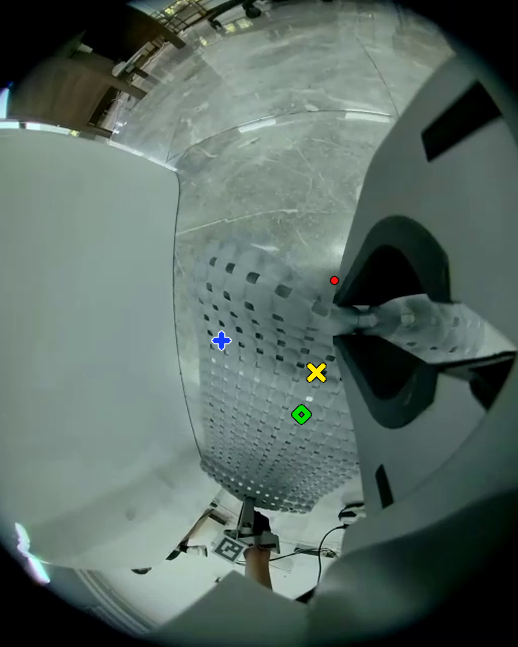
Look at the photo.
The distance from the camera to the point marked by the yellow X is 17.3 cm.
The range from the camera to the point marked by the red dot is 14.9 cm.
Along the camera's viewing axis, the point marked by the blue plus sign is 20.8 cm out.
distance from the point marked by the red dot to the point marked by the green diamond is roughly 19.3 cm
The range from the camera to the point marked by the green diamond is 20.6 cm.
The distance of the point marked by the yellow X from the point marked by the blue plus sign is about 13.1 cm.
